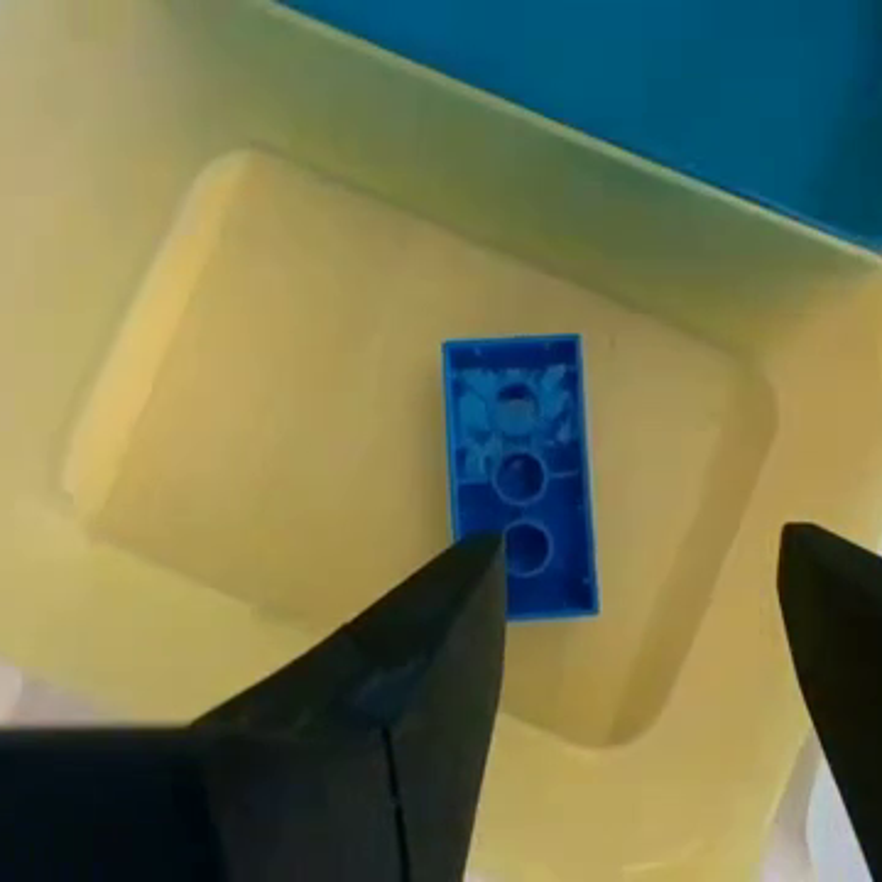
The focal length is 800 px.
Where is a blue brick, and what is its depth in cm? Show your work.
Position in the image: (523, 474)
Opposite edges: (509, 340), (529, 621)
Apparent span = sqrt((529 - 509)**2 + (621 - 340)**2) = 282 px
Physical span ~ 6.4 cm
Distance from the camera = focal length * physical span / apparent span = 800 * 6.4 / 282 = 18.2 cm
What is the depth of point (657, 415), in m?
0.205
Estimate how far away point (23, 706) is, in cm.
19.6
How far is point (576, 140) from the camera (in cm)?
14.3
